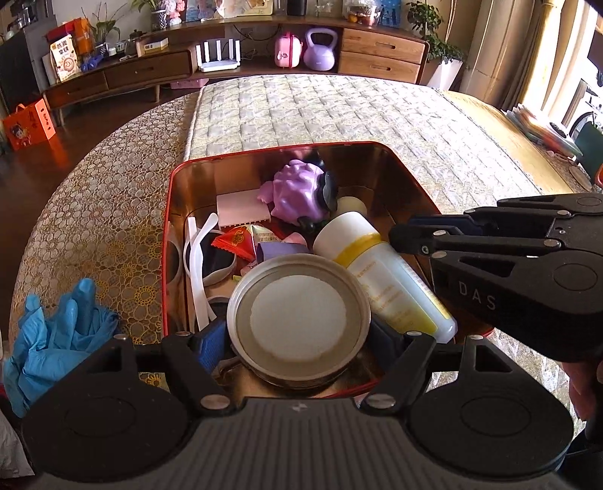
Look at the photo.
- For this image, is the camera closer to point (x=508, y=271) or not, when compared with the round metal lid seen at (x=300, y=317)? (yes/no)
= Yes.
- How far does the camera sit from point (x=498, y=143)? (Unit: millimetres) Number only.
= 401
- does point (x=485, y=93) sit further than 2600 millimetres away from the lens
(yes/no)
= No.
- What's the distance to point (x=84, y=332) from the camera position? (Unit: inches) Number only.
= 6.0
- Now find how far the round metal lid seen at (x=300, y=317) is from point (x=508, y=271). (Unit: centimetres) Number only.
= 9.8
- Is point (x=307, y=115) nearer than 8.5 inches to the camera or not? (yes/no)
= No.
